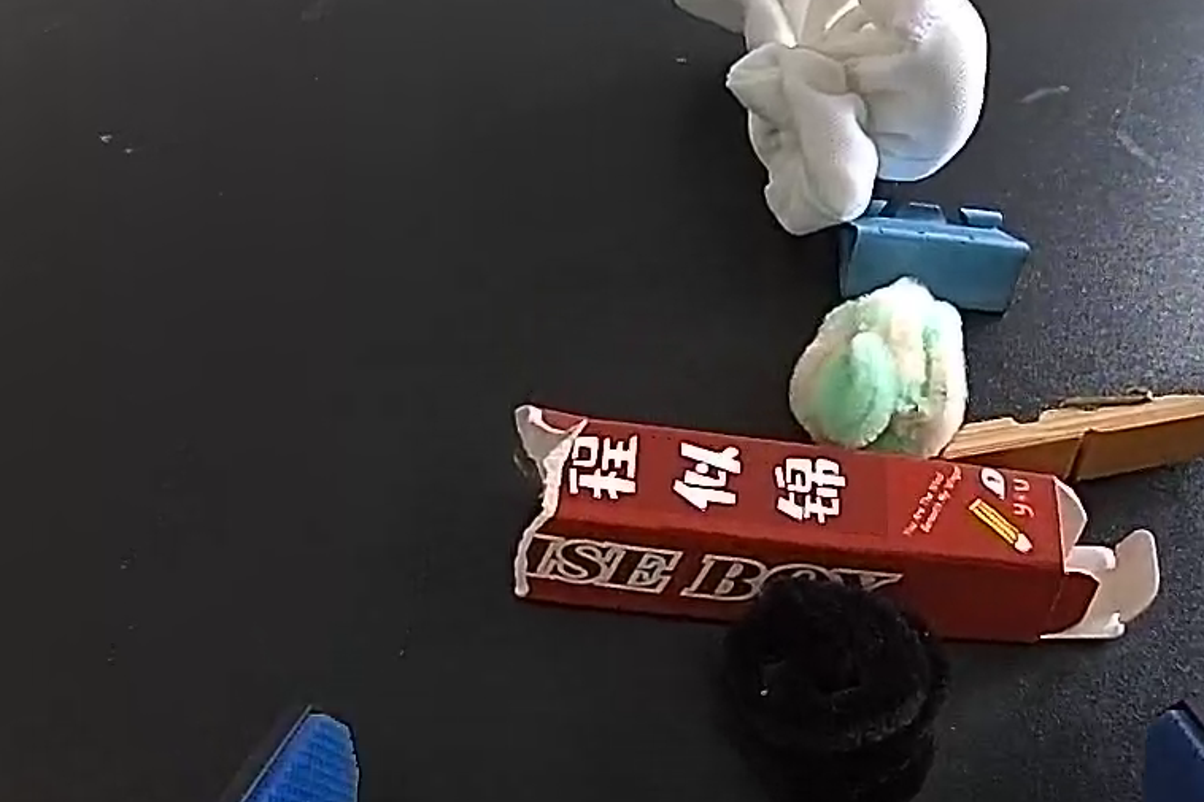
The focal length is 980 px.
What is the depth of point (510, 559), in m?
0.138
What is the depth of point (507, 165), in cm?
17.6
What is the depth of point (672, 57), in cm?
19.8
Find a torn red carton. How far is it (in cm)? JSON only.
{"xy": [653, 518], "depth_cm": 12.8}
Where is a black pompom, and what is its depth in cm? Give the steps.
Location: (837, 677)
Edge pixels: (749, 737), (940, 648)
Size in pixels = sqrt((940 - 749)^2 + (737 - 648)^2) = 211 px
True size ≈ 2.7 cm
Depth = focal length * true size / size in pixels = 980 * 2.7 / 211 = 12.5 cm
